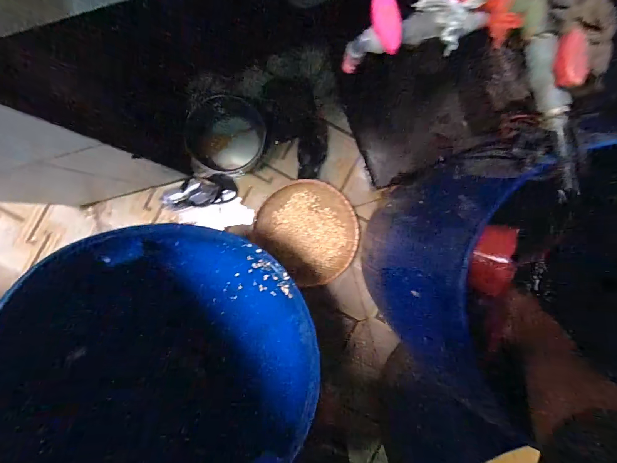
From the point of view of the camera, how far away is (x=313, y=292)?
3.759 ft

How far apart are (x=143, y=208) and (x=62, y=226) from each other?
11.76 inches

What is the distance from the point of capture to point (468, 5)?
1.053 feet

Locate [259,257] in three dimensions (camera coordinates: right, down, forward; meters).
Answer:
(-0.129, 0.067, 0.809)

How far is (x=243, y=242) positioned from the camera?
810 millimetres

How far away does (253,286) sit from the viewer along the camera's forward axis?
863 millimetres

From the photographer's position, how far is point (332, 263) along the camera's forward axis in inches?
43.04

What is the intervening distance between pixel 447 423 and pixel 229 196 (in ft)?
2.943

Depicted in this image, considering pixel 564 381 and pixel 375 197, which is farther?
pixel 375 197

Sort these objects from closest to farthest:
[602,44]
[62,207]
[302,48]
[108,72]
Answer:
[602,44] → [108,72] → [302,48] → [62,207]

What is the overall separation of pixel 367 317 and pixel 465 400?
0.562 metres

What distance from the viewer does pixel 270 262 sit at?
797 millimetres

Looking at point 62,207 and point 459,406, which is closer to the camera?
point 459,406

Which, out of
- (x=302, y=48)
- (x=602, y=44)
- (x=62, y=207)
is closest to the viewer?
(x=602, y=44)

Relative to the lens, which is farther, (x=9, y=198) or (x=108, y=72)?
(x=9, y=198)

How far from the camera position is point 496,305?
0.519 meters

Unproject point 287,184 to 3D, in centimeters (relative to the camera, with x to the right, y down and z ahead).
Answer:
(-7.6, -16.7, 110.2)

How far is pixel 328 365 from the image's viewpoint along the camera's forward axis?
3.626 ft

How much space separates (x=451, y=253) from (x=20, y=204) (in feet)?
4.319

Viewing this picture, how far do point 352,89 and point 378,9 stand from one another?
71.1 cm

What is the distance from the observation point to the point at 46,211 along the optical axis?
1062 mm

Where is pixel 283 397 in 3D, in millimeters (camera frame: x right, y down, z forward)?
(-63, 423, 784)

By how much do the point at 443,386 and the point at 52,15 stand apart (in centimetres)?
75.7
